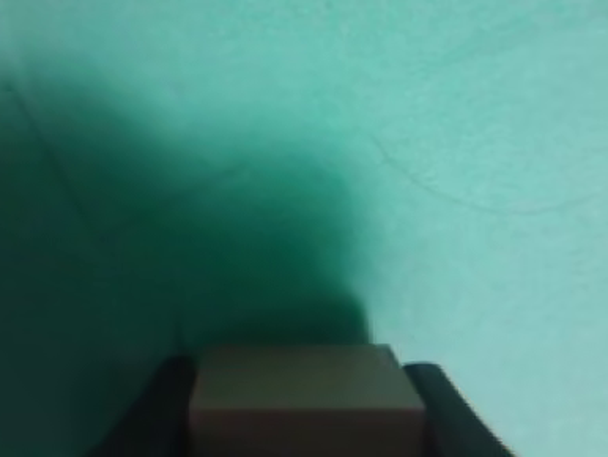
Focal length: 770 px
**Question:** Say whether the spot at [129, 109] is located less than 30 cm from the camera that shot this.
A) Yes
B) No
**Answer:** A

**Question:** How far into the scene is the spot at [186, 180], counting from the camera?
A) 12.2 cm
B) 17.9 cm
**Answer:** A

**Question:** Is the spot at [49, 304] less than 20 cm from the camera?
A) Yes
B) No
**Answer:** A

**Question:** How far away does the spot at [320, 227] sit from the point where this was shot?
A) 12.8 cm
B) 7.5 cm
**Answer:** A

